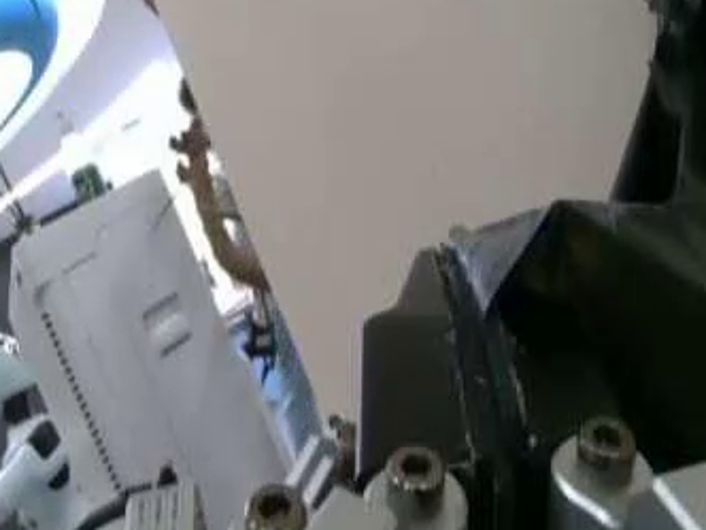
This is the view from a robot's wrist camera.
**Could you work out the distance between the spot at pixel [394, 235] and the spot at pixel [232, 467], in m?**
0.897 meters

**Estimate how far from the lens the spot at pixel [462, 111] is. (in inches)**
17.4 inches

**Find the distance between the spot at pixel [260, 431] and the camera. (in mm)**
1384 millimeters

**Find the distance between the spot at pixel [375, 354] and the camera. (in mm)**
118 millimeters

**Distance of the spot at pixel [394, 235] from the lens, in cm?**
54.6 centimeters

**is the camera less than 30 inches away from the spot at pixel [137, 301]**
No

